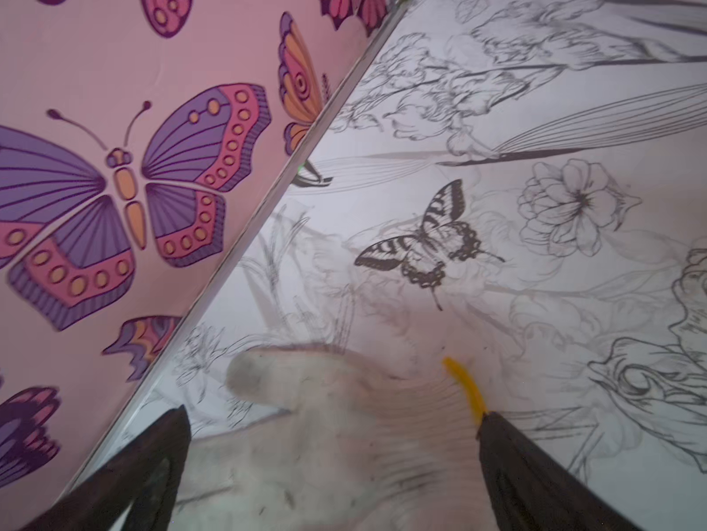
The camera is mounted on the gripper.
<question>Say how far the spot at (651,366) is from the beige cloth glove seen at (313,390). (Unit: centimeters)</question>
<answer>16.4 cm</answer>
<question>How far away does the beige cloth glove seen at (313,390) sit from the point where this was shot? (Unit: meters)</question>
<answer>0.177 m</answer>
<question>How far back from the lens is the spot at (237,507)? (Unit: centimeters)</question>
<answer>16.3 cm</answer>
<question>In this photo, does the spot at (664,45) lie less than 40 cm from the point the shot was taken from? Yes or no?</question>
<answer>yes</answer>
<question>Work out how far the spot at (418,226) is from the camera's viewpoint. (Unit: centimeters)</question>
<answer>21.0 cm</answer>
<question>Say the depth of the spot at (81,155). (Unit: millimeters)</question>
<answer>199 mm</answer>
